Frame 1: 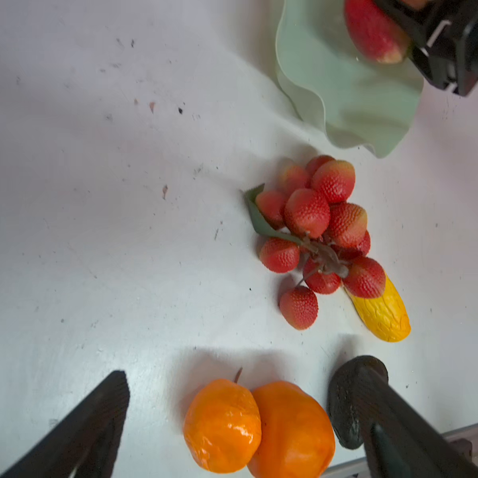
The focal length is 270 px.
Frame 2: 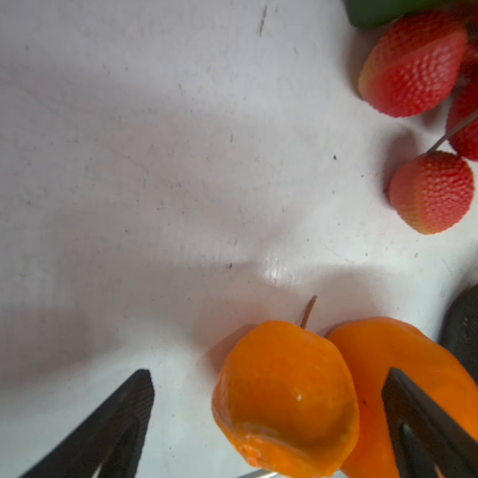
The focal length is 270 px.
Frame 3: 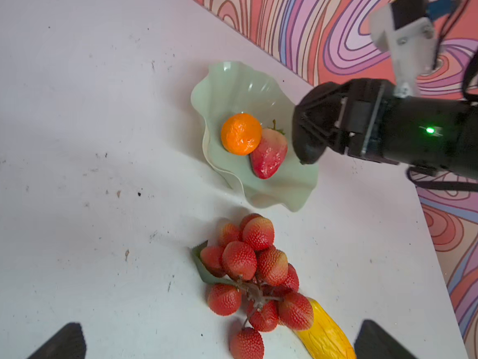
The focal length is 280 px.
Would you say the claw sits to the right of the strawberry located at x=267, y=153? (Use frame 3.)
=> no
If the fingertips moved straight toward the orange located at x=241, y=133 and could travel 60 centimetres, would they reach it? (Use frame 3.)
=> yes
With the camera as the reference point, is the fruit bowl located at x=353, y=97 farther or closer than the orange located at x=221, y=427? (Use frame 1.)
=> farther
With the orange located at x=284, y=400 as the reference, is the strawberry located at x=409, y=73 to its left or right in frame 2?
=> right
